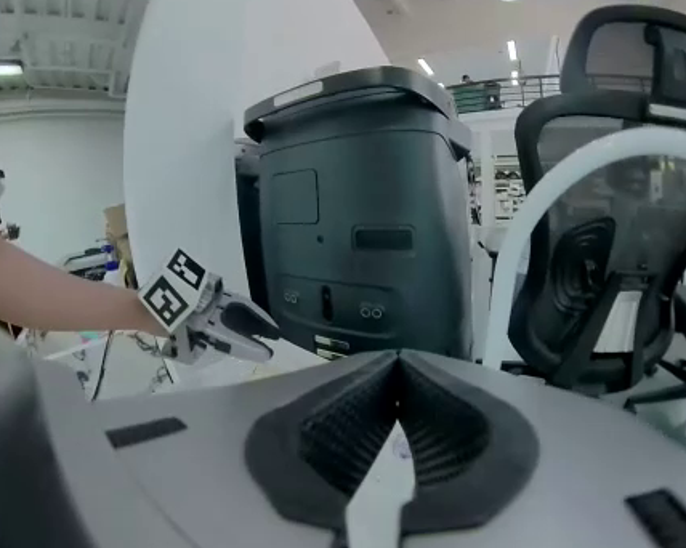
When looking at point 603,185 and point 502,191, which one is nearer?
point 603,185

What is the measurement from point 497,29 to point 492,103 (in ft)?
5.553

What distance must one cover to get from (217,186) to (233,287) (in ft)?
0.824

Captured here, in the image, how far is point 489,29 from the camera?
279.3 centimetres

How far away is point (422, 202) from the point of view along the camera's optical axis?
0.430m

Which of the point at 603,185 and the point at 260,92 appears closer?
the point at 603,185

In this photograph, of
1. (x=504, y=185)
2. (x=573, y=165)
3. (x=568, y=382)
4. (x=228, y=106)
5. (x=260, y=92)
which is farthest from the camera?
(x=504, y=185)

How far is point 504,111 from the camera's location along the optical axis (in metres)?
3.341

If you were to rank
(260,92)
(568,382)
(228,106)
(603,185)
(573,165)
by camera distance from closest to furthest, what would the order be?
(573,165), (603,185), (568,382), (228,106), (260,92)

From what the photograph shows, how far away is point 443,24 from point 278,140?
19.981ft

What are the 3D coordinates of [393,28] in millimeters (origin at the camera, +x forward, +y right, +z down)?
(3816, 885, -5692)

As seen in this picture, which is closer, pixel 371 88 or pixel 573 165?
pixel 573 165

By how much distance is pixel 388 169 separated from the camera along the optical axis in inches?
16.70

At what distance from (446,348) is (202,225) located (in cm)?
62.6

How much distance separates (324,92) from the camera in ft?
1.221

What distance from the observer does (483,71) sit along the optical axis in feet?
11.294

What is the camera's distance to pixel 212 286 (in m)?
0.354

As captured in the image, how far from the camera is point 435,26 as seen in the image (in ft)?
10.993

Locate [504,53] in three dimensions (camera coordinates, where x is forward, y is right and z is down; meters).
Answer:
(2.970, 3.146, -4.516)

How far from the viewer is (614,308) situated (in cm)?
31.1

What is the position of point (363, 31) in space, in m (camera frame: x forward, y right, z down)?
(1.907, 0.080, -2.689)

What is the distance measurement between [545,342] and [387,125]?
63.0 cm

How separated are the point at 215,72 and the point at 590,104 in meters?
0.789
